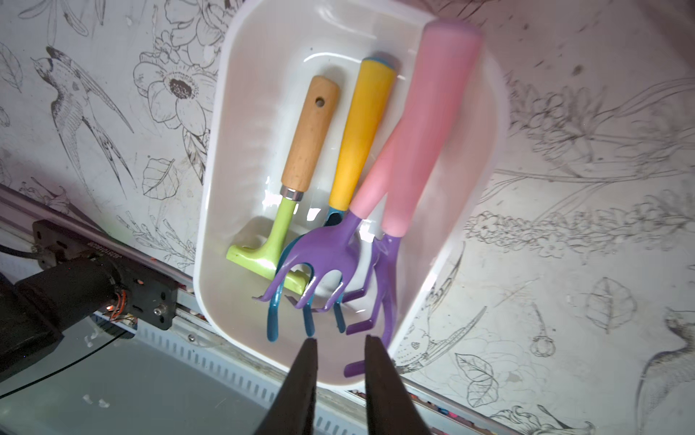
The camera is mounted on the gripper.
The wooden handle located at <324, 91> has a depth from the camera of 17.6 cm.
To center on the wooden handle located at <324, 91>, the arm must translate left.
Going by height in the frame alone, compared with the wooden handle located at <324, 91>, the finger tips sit lower.
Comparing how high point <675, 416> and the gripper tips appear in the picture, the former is lower.
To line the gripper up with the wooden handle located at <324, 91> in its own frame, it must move 8.2 cm up.
